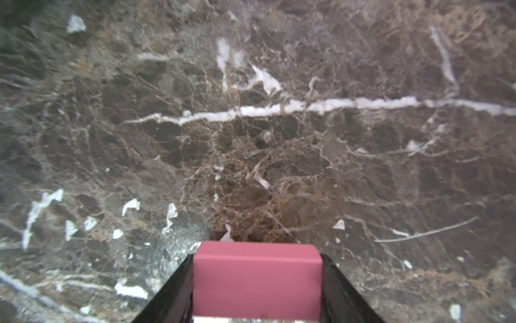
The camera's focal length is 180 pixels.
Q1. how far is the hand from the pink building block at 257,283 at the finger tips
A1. 1.1 centimeters

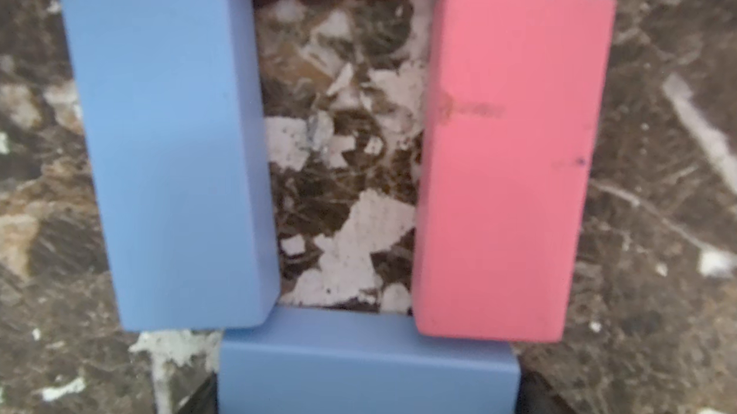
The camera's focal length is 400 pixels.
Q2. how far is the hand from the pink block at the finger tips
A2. 6.2 centimeters

